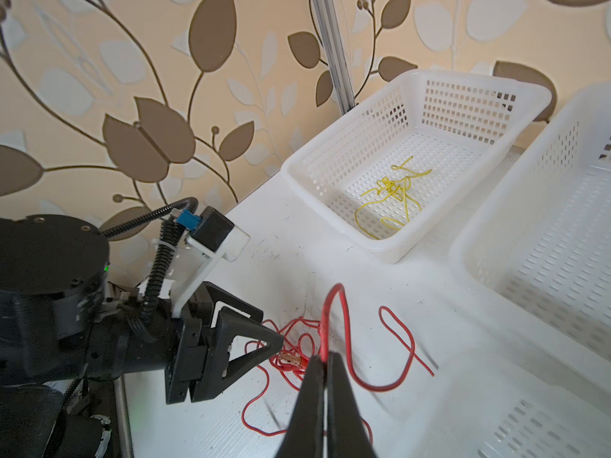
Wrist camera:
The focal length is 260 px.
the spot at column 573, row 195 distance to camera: 0.33 m
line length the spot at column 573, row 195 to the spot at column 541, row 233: 0.08 m
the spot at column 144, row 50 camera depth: 0.46 m
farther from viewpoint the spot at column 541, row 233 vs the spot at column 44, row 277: The spot at column 541, row 233
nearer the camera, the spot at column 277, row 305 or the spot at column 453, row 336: The spot at column 453, row 336
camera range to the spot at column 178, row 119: 0.54 m
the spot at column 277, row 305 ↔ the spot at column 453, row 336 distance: 0.25 m
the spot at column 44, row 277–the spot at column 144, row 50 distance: 0.46 m
